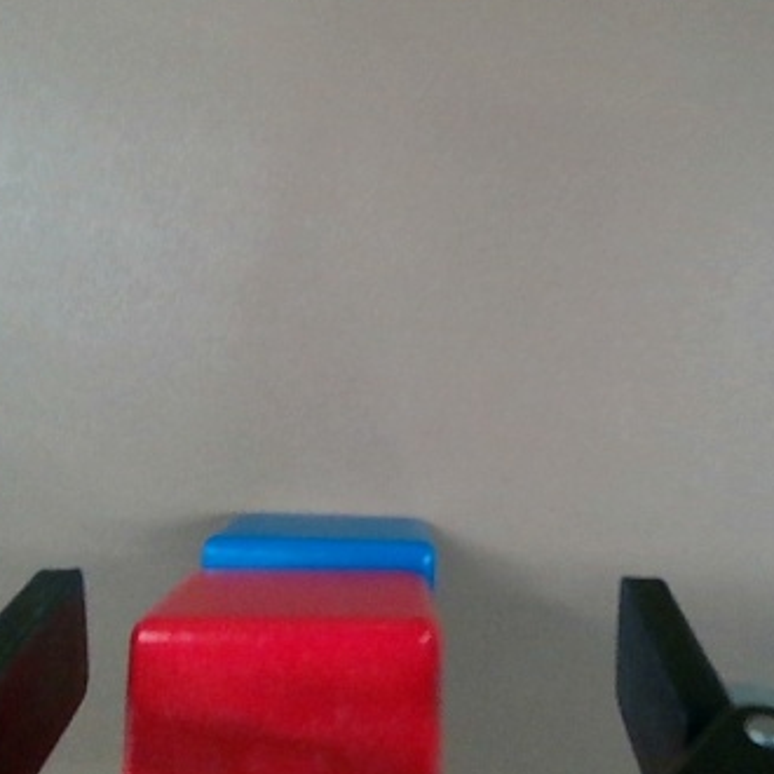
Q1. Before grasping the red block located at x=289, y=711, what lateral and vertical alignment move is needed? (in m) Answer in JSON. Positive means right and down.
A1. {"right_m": -0.010, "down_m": 0.007}

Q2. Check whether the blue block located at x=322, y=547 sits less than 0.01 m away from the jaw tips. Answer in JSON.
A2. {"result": false}

